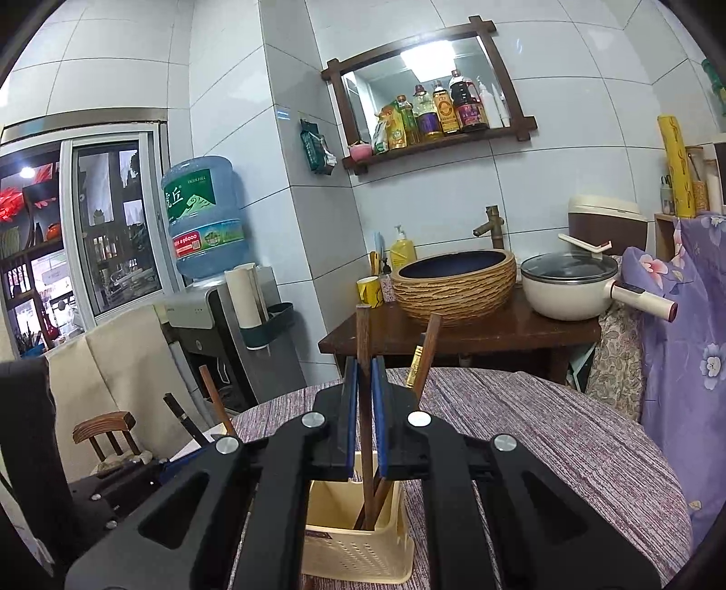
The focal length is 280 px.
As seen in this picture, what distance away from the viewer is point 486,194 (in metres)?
0.916

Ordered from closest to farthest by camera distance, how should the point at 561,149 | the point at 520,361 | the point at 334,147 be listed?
the point at 520,361
the point at 561,149
the point at 334,147

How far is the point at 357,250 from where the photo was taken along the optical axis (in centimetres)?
112.7

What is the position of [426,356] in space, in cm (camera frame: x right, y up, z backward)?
(3.8, -3.7, -15.7)

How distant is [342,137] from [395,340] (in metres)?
0.882

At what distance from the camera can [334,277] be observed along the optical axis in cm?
96.7

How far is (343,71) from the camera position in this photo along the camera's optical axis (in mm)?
932

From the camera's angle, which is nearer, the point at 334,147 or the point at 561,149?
the point at 561,149

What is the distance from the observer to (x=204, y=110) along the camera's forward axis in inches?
33.32

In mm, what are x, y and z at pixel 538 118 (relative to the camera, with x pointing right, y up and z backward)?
(649, 646, -722)

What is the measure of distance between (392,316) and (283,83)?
0.925 m

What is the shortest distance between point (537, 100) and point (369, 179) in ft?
2.547

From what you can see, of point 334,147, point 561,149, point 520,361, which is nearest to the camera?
point 520,361

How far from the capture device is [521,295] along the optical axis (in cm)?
79.0

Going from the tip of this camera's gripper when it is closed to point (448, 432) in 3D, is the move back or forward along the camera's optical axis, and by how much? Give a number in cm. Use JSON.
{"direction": "back", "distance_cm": 5.8}

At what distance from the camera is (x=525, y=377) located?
16.70 inches

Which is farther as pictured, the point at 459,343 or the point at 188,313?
the point at 188,313

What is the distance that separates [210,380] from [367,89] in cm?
121.7

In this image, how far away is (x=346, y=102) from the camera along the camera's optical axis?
0.984m

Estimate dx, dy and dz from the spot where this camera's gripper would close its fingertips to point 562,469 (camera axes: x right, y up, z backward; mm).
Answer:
(243, -178, -93)

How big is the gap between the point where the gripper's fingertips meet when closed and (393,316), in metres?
0.788

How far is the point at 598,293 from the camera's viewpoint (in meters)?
0.454

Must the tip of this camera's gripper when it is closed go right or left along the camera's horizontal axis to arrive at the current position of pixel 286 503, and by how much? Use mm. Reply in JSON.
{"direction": "left", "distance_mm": 18}

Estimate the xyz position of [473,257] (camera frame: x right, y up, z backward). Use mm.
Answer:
(383, 126, -898)

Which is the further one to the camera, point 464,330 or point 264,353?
point 264,353

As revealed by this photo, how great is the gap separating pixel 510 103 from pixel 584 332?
80.6 cm

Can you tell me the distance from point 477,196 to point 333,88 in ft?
2.538
